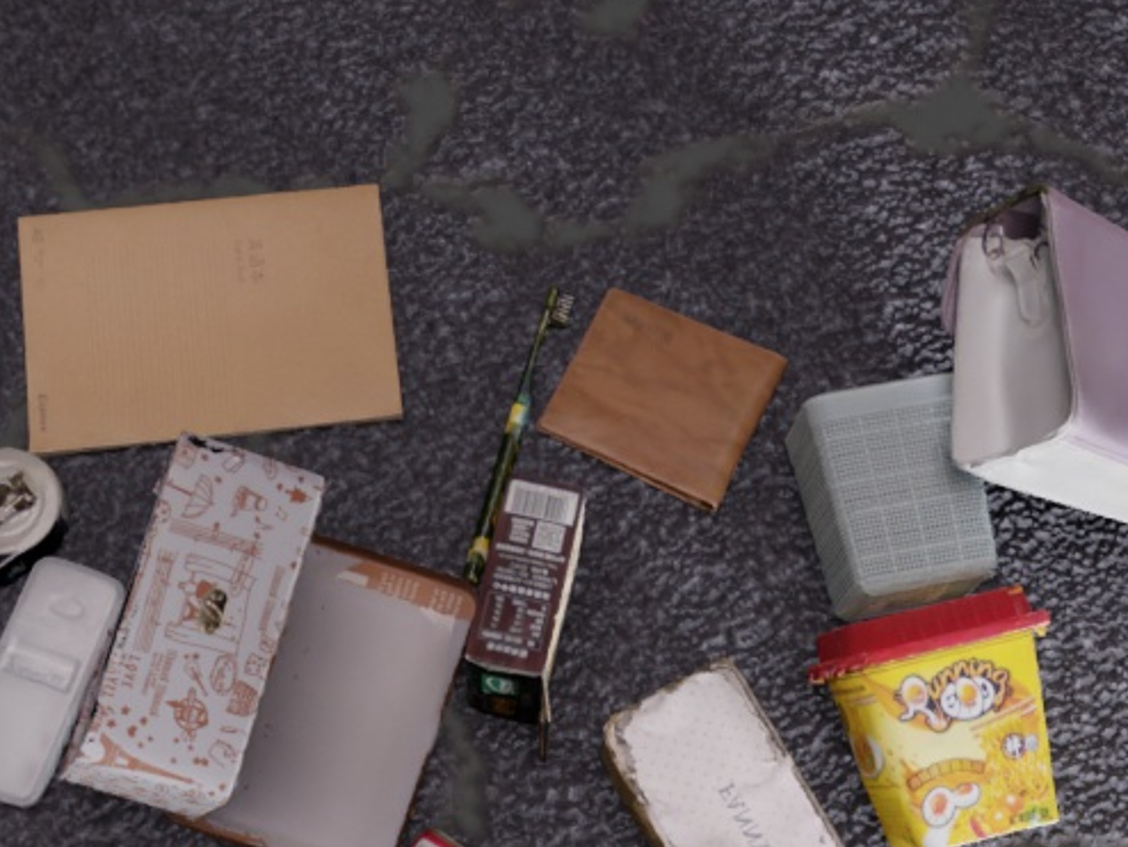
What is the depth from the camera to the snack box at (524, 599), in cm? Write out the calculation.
Opposite edges: (543, 482), (498, 718)
Physical size across the line of sight ≈ 12.7 cm
Apparent size = √((543 − 498)² + (718 − 482)²) = 240 px
Focal length ≈ 2100 px
Depth = focal length × physical size ÷ apparent size = 2100 × 12.7 ÷ 240 = 111.1 cm
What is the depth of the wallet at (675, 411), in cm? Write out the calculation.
Opposite edges: (573, 352), (751, 439)
Physical size across the line of sight ≈ 11.2 cm
Apparent size = √((751 − 573)² + (439 − 352)²) = 198 px
Depth = focal length × physical size ÷ apparent size = 2100 × 11.2 ÷ 198 = 118.8 cm
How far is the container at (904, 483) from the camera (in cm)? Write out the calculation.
Opposite edges: (863, 386), (923, 604)
Physical size across the line of sight ≈ 12.4 cm
Apparent size = √((923 − 863)² + (604 − 386)²) = 226 px
Depth = focal length × physical size ÷ apparent size = 2100 × 12.4 ÷ 226 = 115.2 cm
